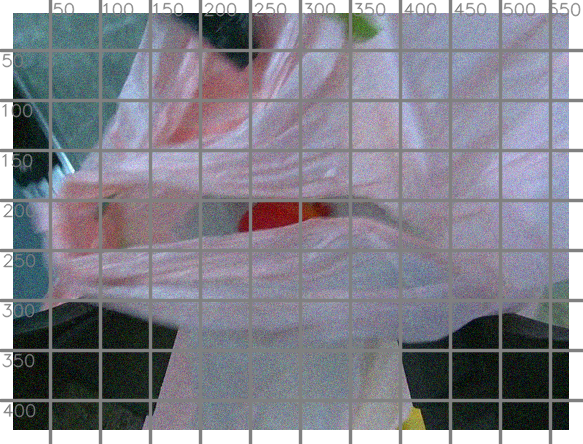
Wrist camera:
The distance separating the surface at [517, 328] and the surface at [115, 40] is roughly 41.0 cm.
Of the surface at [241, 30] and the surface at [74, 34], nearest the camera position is the surface at [241, 30].
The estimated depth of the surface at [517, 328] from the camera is 7.0 cm.
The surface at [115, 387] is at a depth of 9.2 cm.
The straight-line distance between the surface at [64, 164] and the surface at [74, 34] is 14.1 cm.
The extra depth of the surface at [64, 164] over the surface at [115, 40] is 5.2 cm.
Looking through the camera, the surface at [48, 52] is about 37.3 cm away.
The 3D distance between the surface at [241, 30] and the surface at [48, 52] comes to 35.4 cm.
